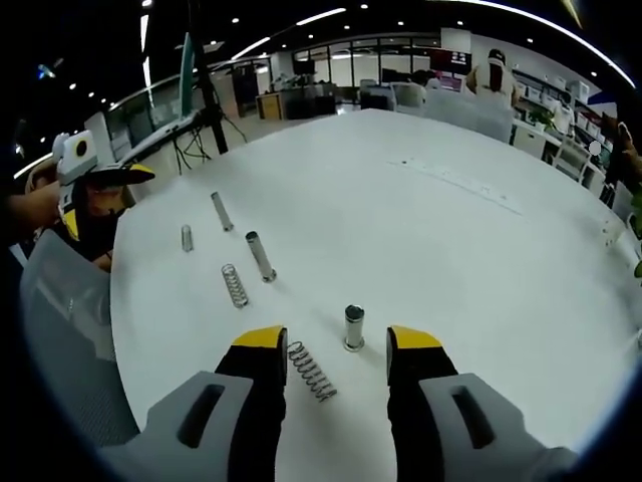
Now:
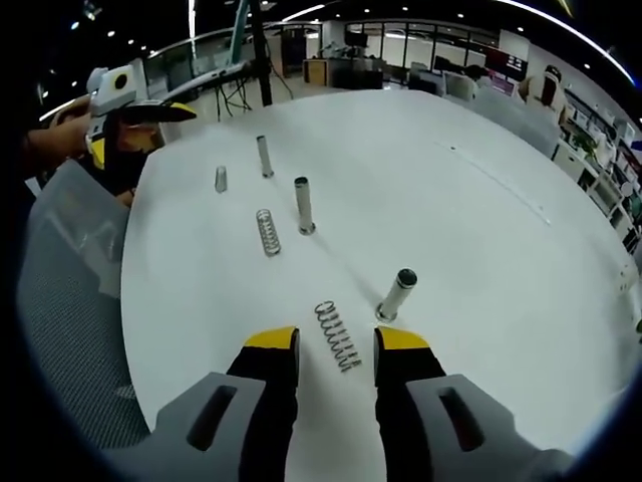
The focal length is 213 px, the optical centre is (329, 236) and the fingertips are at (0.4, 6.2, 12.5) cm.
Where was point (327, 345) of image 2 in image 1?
[302, 380]
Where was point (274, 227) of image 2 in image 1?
[239, 280]
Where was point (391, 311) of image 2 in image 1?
[357, 341]
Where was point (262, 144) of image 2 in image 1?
[217, 200]
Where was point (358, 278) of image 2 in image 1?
[322, 316]
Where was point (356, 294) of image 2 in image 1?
[322, 331]
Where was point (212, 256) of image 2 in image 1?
[189, 314]
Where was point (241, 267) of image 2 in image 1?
[216, 321]
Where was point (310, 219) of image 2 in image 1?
[269, 267]
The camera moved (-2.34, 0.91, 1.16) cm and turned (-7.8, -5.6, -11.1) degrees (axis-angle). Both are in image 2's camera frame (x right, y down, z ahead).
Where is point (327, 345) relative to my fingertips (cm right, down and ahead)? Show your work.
Match in image 1: (302, 380)
Lens distortion: too large to triangulate
Depth by eye ≈ 13.6 cm
Right of the camera ≈ -0.2 cm
Down from the camera ≈ 7.7 cm
From the fingertips = (right, down, depth) − fingertips = (-0.2, 7.7, 13.6) − (0.4, 6.2, 12.5) = (-0.6, 1.5, 1.1) cm
Is that point where the fingertips would close? maybe
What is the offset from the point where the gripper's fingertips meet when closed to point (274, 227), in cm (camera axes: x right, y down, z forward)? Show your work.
Match in image 1: (239, 280)
Lens distortion: too large to triangulate
Depth by eye ≈ 20.7 cm
Right of the camera ≈ -5.5 cm
Down from the camera ≈ -0.9 cm
From the fingertips = (right, down, depth) − fingertips = (-5.5, -0.9, 20.7) − (0.4, 6.2, 12.5) = (-5.9, -7.1, 8.2) cm
Is that point where the fingertips would close? no
